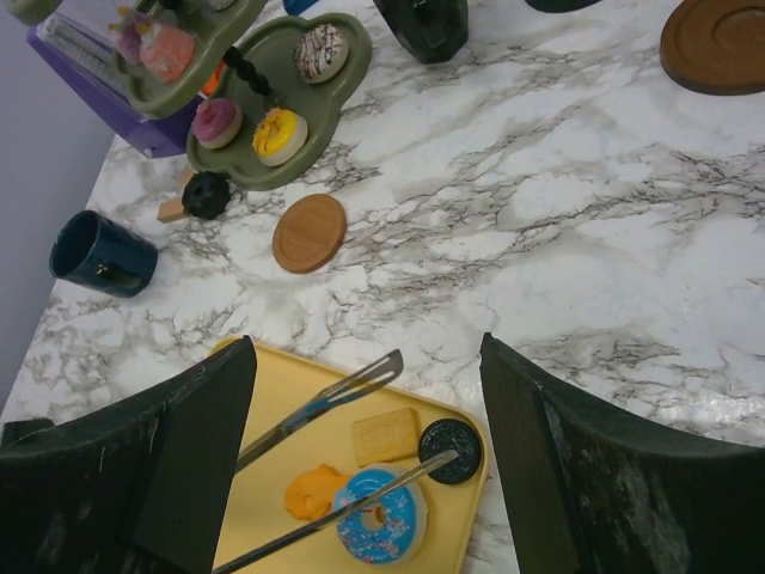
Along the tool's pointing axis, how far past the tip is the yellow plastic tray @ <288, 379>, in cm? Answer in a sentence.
Along the tool axis, the yellow plastic tray @ <288, 379> sits beyond the tool tip by 14 cm.

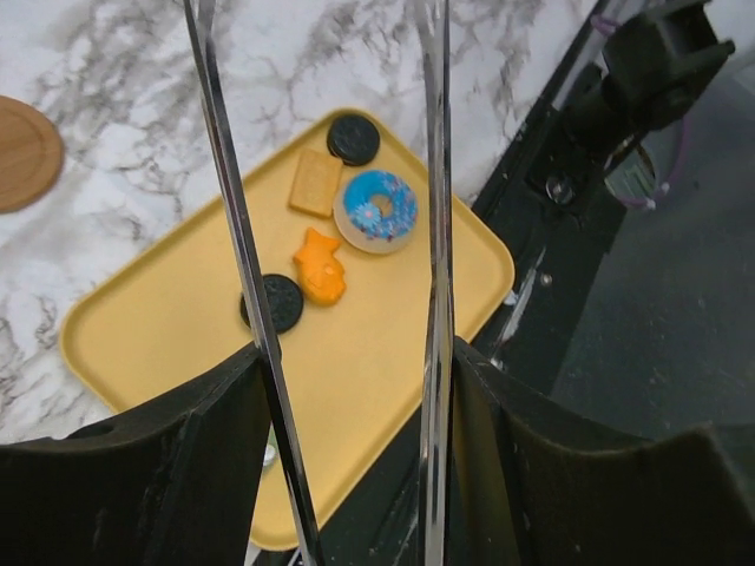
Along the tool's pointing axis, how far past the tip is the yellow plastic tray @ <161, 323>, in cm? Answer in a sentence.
Along the tool axis, the yellow plastic tray @ <161, 323> sits beyond the tool tip by 11 cm.

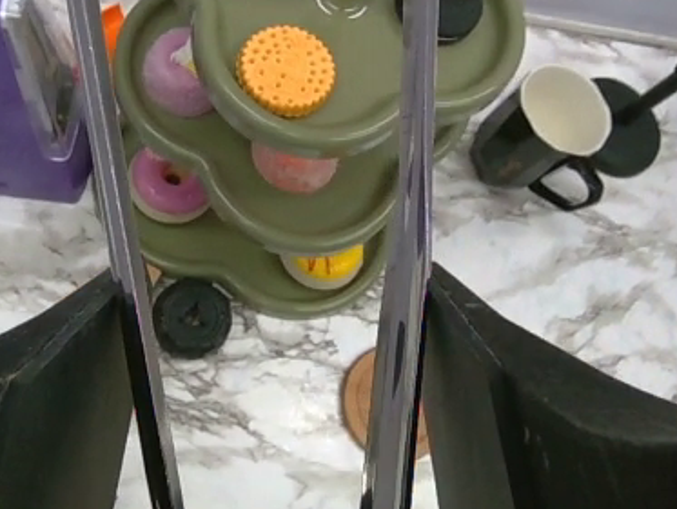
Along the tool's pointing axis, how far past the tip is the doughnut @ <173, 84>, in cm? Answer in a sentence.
Along the tool axis, the doughnut @ <173, 84> sits beyond the tool tip by 25 cm.

